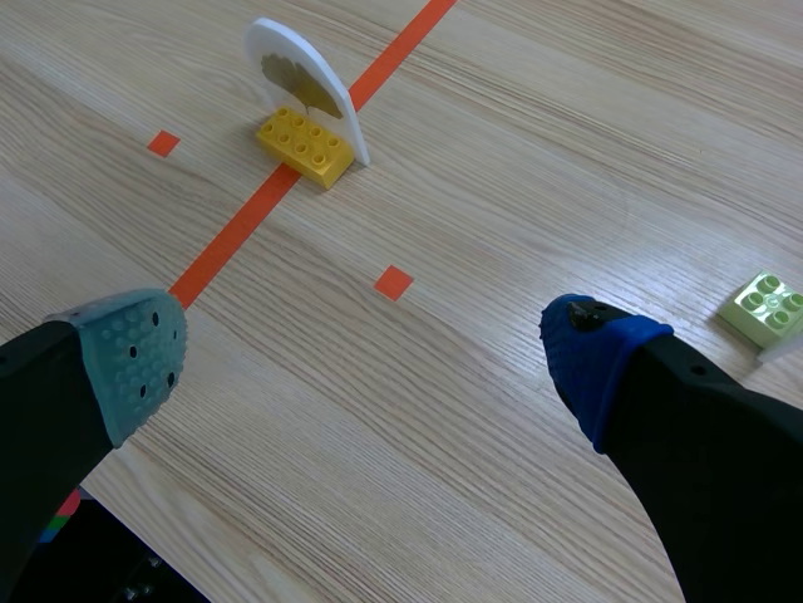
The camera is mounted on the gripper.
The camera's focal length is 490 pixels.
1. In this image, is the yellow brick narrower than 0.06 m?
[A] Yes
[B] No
[A] Yes
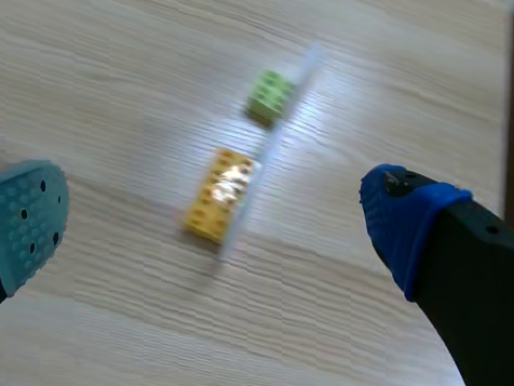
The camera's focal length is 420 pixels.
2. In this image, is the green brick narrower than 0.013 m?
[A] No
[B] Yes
[A] No
